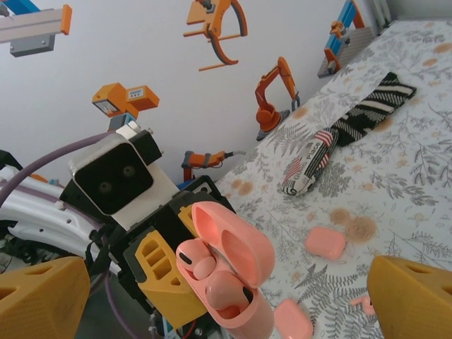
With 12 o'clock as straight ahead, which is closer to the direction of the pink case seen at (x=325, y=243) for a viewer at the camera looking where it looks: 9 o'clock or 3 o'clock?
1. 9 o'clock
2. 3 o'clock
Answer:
2.
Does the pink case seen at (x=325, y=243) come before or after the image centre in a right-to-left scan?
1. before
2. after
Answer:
1.
